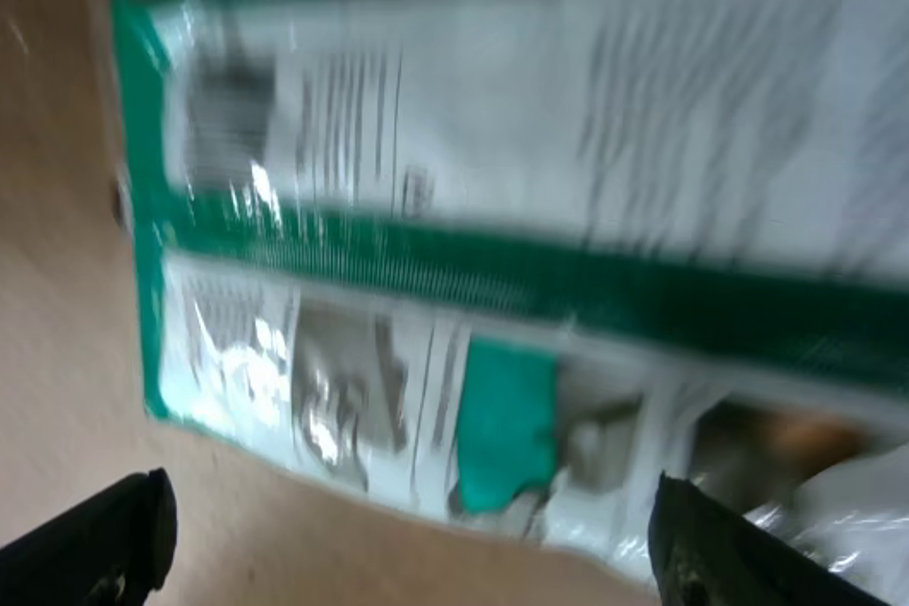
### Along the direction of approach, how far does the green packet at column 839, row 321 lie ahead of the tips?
Approximately 1.4cm

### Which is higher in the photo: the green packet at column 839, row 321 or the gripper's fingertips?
The green packet at column 839, row 321

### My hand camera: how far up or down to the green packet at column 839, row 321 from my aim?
2.9cm up

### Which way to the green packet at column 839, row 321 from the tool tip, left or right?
Right

